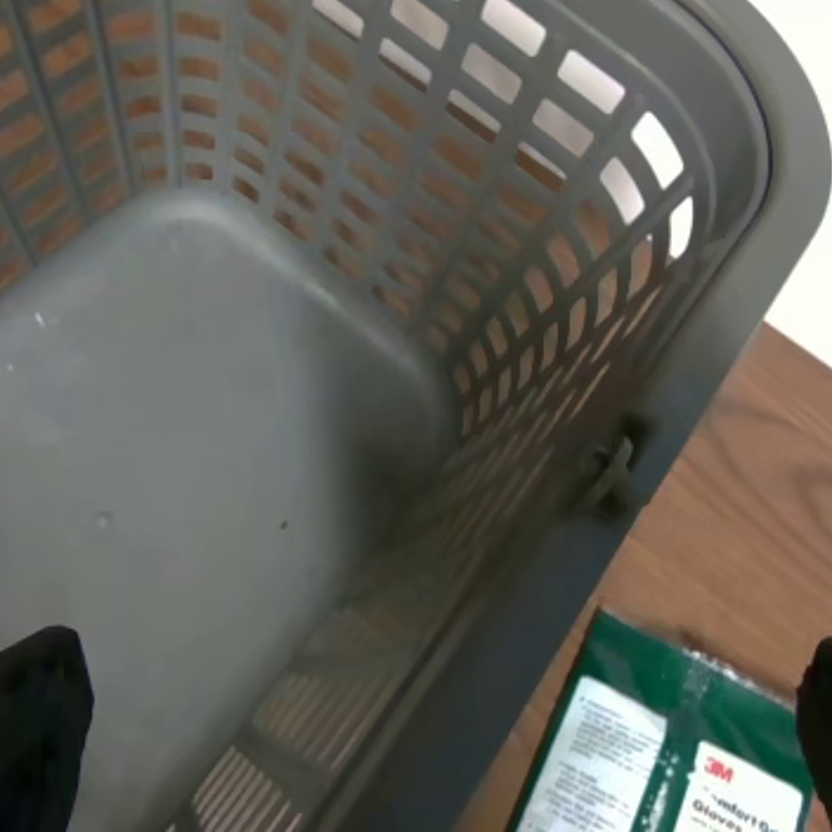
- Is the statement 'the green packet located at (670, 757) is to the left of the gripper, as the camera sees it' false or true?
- False.
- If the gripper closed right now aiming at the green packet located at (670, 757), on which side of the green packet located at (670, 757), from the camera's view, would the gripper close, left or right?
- Left.
